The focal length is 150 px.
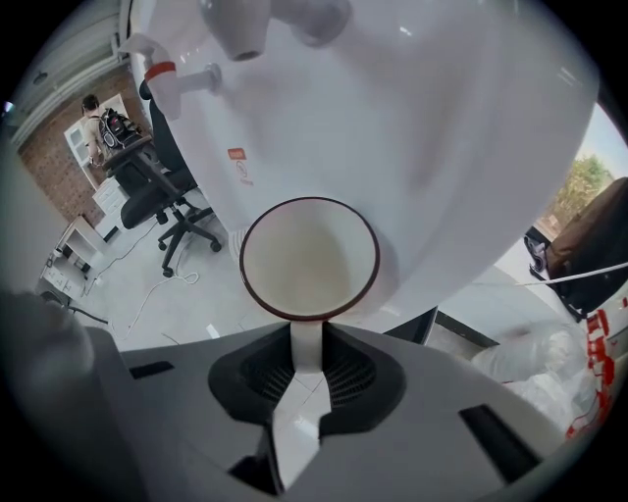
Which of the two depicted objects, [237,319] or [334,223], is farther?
[237,319]

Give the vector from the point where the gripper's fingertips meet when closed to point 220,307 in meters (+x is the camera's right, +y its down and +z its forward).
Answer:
(-0.468, 0.245, 0.539)

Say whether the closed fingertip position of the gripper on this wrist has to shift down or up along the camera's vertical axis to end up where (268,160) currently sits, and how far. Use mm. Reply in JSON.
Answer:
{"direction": "up", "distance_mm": 120}

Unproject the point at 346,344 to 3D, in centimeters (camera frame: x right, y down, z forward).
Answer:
(1.8, 5.2, 7.1)

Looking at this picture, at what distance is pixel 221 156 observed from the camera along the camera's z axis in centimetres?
13.3

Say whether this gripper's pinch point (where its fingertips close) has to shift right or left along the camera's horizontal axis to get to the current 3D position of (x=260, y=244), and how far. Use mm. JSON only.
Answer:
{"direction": "left", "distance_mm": 30}

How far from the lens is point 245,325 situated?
60.5cm

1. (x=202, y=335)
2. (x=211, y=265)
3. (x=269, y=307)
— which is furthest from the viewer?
(x=211, y=265)

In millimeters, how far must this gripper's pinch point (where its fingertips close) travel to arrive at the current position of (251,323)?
647

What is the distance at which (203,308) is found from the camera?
641 millimetres

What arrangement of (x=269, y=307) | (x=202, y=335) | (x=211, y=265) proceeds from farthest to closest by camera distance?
(x=211, y=265) > (x=202, y=335) > (x=269, y=307)

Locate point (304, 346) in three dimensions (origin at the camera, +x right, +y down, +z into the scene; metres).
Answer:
(-0.007, 0.066, 0.088)

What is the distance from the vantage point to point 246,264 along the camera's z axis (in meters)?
0.093

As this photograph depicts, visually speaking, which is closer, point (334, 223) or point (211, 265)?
point (334, 223)

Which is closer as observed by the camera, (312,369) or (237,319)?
(312,369)

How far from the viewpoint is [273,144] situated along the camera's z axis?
0.089 meters

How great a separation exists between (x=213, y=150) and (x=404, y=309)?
0.240 meters

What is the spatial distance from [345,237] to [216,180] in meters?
0.183

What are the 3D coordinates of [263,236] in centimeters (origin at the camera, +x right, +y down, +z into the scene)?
(-3.6, -0.8, 10.1)

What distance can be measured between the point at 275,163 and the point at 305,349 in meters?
0.134

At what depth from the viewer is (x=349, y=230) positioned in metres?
0.098

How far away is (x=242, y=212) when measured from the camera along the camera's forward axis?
0.617 feet

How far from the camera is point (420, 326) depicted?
35.8cm

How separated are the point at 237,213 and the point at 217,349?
0.185 m

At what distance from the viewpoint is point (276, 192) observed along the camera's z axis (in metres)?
0.120

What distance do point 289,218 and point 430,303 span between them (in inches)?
4.33
